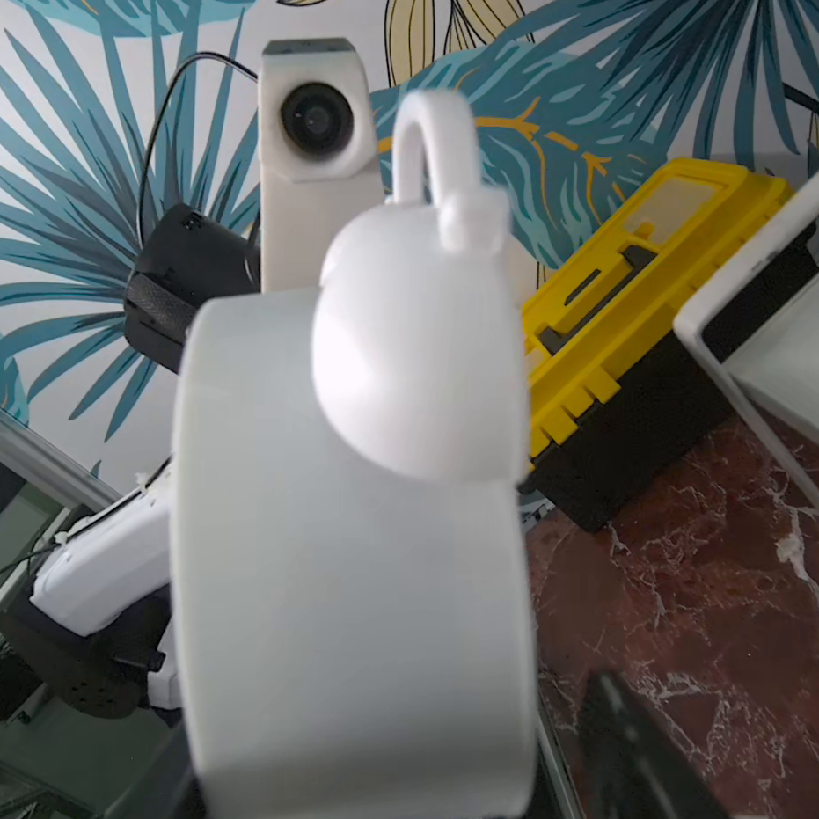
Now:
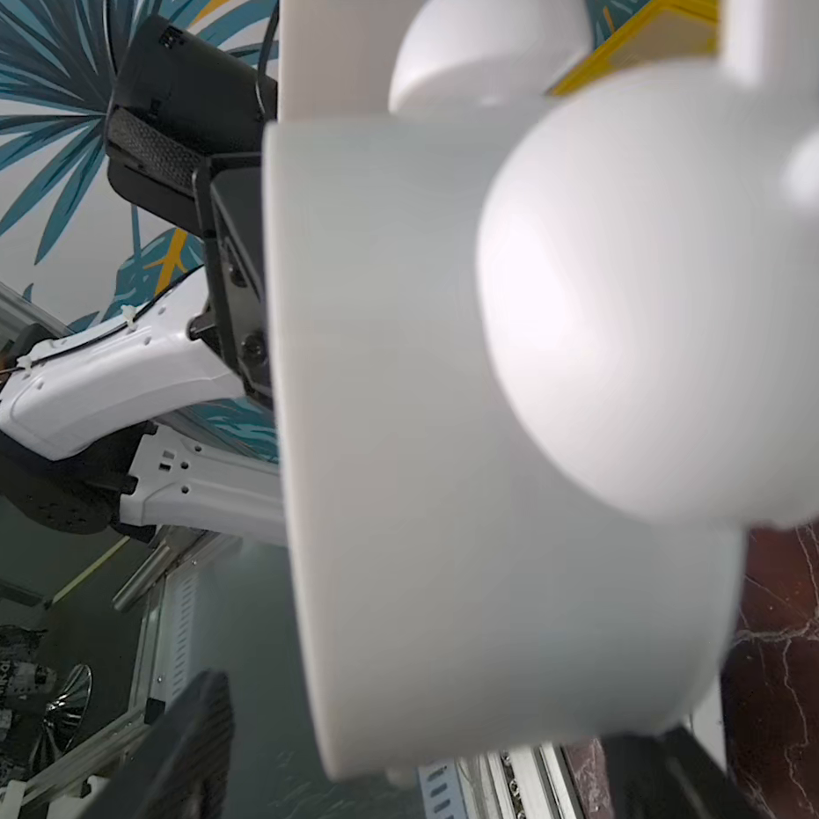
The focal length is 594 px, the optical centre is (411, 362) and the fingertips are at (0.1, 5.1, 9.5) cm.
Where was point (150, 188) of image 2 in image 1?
[157, 340]
